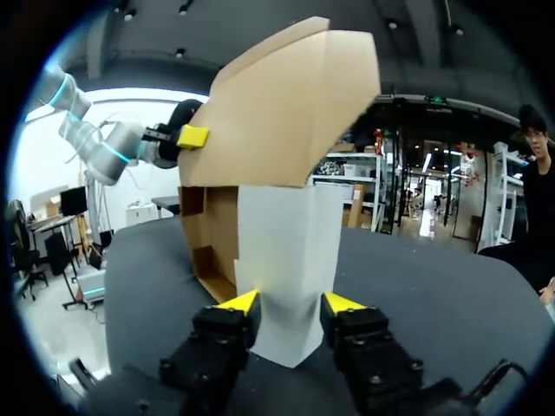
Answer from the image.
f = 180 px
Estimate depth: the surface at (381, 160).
Roughly 90.2 inches
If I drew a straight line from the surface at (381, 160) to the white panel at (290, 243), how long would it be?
Roughly 107.4 inches
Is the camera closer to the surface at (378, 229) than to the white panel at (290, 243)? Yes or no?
No
